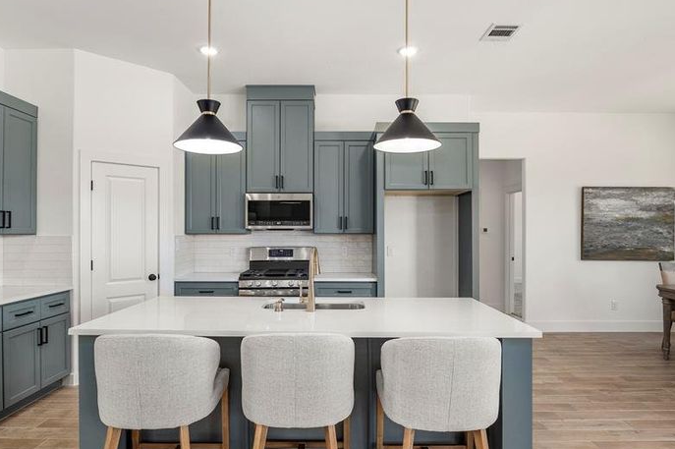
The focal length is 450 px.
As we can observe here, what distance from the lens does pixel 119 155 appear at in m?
3.97

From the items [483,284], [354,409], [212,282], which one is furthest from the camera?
[483,284]

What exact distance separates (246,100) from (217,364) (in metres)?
3.61

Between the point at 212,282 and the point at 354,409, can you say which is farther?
the point at 212,282

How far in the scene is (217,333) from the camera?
200 cm

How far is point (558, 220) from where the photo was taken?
6148mm

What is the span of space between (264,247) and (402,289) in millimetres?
1665

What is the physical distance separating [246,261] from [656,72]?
4569mm

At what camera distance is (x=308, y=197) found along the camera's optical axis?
15.4 feet

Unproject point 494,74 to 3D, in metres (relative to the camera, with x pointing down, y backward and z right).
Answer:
(-1.48, -4.60, 1.54)

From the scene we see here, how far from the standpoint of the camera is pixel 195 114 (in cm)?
505

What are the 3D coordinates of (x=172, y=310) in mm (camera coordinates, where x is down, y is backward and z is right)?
(488, -2439, -933)

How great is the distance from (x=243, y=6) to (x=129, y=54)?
142cm

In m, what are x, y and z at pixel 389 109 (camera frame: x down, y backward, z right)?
(-1.30, -5.19, 0.58)

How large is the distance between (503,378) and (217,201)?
11.2 ft

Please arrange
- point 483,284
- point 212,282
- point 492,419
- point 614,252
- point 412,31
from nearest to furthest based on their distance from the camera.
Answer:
point 492,419, point 412,31, point 212,282, point 614,252, point 483,284

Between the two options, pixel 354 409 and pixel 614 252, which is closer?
pixel 354 409

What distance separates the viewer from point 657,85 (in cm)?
508

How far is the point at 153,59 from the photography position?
4.00 m

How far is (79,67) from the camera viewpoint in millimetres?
3782

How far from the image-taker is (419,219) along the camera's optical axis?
5.25m

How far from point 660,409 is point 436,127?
2.93 metres

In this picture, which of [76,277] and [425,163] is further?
[425,163]
